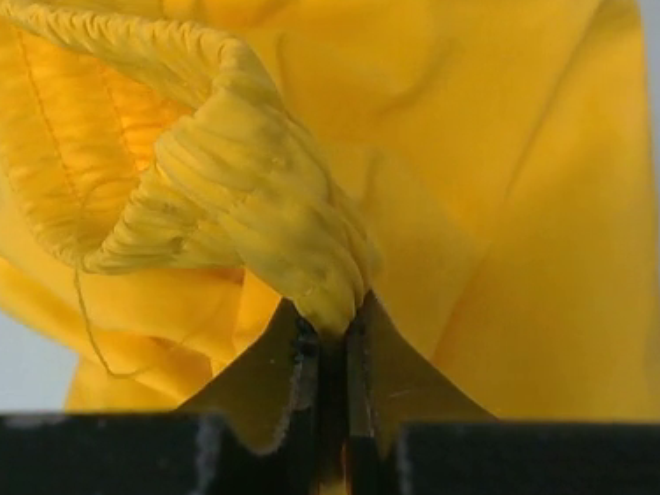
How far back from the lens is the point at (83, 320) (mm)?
The camera is 202 millimetres from the point at (83, 320).
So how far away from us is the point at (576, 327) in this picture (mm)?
About 224 millimetres.
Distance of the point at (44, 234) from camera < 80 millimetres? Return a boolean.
false
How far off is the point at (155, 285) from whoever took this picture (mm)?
Roughly 189 millimetres from the viewpoint.
